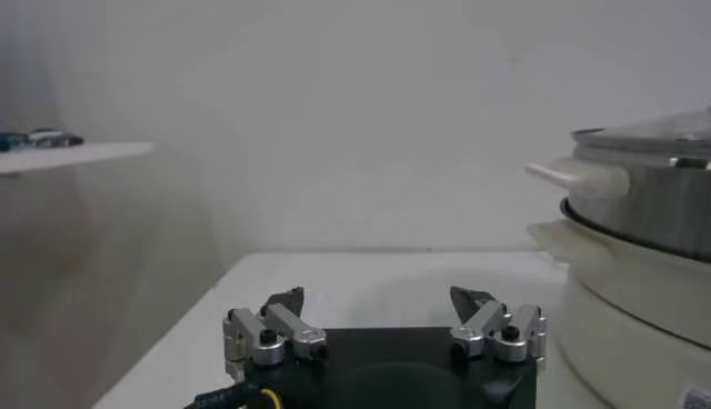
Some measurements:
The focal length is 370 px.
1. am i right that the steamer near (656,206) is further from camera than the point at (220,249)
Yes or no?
no
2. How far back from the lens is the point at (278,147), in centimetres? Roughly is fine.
~66 centimetres
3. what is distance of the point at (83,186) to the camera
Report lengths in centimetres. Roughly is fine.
~70 centimetres
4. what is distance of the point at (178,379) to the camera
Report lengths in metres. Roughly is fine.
~0.35 metres
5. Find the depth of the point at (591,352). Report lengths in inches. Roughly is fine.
~12 inches
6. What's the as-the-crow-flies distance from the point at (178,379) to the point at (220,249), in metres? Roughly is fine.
~0.39 metres
